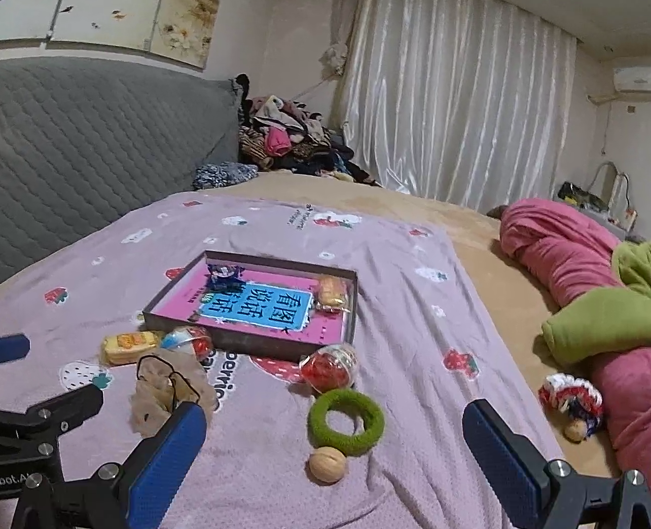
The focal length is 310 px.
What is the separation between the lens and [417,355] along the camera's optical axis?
40.6cm

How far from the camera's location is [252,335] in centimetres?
38.2

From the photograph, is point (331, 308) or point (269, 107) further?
point (269, 107)

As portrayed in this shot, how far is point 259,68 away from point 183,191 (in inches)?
72.80

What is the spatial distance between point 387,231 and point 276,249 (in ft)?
1.214

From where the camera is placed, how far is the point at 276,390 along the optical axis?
12.94 inches

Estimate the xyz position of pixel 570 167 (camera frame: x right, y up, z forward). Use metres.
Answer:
(2.470, 1.129, 2.365)

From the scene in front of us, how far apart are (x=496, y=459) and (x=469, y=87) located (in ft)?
9.831

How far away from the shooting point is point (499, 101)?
2.251 meters

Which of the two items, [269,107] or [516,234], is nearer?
[516,234]

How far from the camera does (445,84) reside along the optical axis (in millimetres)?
2261

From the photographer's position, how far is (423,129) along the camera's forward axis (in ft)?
7.948

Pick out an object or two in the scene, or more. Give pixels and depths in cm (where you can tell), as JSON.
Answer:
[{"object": "capsule", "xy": [332, 367], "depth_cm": 32.5}, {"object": "fuzzy green ring", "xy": [346, 420]}, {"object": "dark tray", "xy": [288, 349], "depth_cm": 38.3}]

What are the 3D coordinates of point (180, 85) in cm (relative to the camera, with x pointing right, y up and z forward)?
(-67.7, 87.4, 118.1)

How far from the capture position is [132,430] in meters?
0.238

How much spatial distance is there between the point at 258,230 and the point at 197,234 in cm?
15.5

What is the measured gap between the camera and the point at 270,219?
87.6 cm
